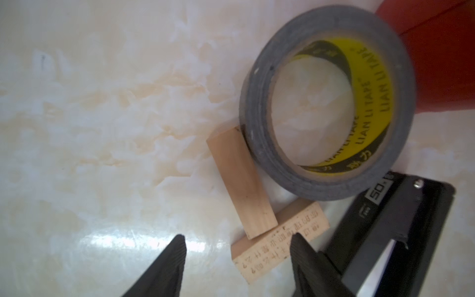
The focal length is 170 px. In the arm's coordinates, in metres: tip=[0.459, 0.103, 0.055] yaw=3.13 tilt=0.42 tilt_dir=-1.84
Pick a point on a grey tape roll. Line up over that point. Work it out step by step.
Grey tape roll: at (321, 185)
Going straight down, the gripper lands at: (231, 214)
Gap right in the image ≈ 0.054 m
Gap up in the image ≈ 0.030 m
Image right, in the arm's axes = (cos(yaw), sin(yaw)) = (cos(3.13), sin(3.13)) = (-1.000, 0.012)
Image up, in the arm's axes = (-sin(yaw), cos(yaw)) = (-0.012, -1.000)
Move = gap right · image right + gap up · image up = 0.054 · (-1.000, 0.012) + 0.030 · (-0.012, -1.000) = (-0.054, -0.029) m
Target = tip + move = (0.459, 0.103) + (-0.054, -0.029) = (0.405, 0.074) m
Length of the move = √((-0.054)² + (-0.029)²) = 0.061 m
Lined up before moving (within 0.02 m)? 0.061 ≥ 0.02, so no
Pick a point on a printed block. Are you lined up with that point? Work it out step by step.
Printed block: at (279, 238)
Going straight down, the gripper lands at: (231, 214)
Gap right in the image ≈ 0.035 m
Gap up in the image ≈ -0.013 m
Image right, in the arm's axes = (cos(yaw), sin(yaw)) = (cos(3.13), sin(3.13)) = (-1.000, 0.012)
Image up, in the arm's axes = (-sin(yaw), cos(yaw)) = (-0.012, -1.000)
Move = gap right · image right + gap up · image up = 0.035 · (-1.000, 0.012) + (-0.013) · (-0.012, -1.000) = (-0.035, 0.013) m
Target = tip + move = (0.459, 0.103) + (-0.035, 0.013) = (0.424, 0.116) m
Length of the move = √((-0.035)² + 0.013²) = 0.037 m
Lined up (within 0.02 m)? 0.037 ≥ 0.02, so no
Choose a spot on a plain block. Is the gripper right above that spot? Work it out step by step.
Plain block: at (242, 182)
Going straight down, the gripper lands at: (231, 214)
Gap right in the image ≈ 0.007 m
Gap up in the image ≈ 0.027 m
Image right, in the arm's axes = (cos(yaw), sin(yaw)) = (cos(3.13), sin(3.13)) = (-1.000, 0.012)
Image up, in the arm's axes = (-sin(yaw), cos(yaw)) = (-0.012, -1.000)
Move = gap right · image right + gap up · image up = 0.007 · (-1.000, 0.012) + 0.027 · (-0.012, -1.000) = (-0.007, -0.027) m
Target = tip + move = (0.459, 0.103) + (-0.007, -0.027) = (0.452, 0.076) m
Length of the move = √((-0.007)² + (-0.027)²) = 0.028 m
Lined up (within 0.02 m)? 0.028 ≥ 0.02, so no
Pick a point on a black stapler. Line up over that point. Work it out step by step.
Black stapler: at (398, 231)
Going straight down, the gripper lands at: (231, 214)
Gap right in the image ≈ 0.120 m
Gap up in the image ≈ -0.006 m
Image right, in the arm's axes = (cos(yaw), sin(yaw)) = (cos(3.13), sin(3.13)) = (-1.000, 0.012)
Image up, in the arm's axes = (-sin(yaw), cos(yaw)) = (-0.012, -1.000)
Move = gap right · image right + gap up · image up = 0.120 · (-1.000, 0.012) + (-0.006) · (-0.012, -1.000) = (-0.120, 0.007) m
Target = tip + move = (0.459, 0.103) + (-0.120, 0.007) = (0.339, 0.110) m
Length of the move = √((-0.120)² + 0.007²) = 0.120 m
Lined up before moving (within 0.02 m)? 0.120 ≥ 0.02, so no
